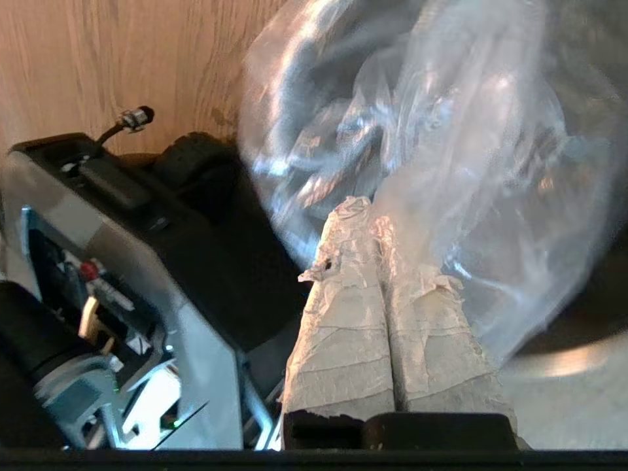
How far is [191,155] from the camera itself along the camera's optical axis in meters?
0.595

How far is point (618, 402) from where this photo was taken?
20.72 inches

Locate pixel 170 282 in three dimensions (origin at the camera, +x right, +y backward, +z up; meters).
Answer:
(-0.151, -0.456, -0.050)

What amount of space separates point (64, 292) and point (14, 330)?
0.904 ft

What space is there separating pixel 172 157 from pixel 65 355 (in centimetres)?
27.5

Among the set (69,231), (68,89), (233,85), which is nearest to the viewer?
(69,231)

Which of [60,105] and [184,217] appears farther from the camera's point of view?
[60,105]

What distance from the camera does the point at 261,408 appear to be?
1.757ft

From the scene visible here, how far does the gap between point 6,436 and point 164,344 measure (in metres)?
0.258

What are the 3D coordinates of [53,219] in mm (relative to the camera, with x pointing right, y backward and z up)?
(-323, -542, 20)

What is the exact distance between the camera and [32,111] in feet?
3.223

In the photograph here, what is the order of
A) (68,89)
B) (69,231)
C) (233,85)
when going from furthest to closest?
(68,89) > (233,85) > (69,231)

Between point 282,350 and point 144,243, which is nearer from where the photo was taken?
point 144,243

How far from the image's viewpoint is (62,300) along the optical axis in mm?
766

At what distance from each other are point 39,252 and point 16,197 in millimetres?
124

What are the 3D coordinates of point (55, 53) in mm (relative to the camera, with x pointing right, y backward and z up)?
(-488, -825, 344)

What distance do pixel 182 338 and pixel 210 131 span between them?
34.9cm

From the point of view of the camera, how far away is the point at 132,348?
694 millimetres

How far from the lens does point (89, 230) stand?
500 mm

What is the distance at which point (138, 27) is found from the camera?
67.2cm

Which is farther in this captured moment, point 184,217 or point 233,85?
point 233,85

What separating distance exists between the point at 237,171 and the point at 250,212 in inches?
2.75

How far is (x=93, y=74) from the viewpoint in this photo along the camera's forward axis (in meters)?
0.793
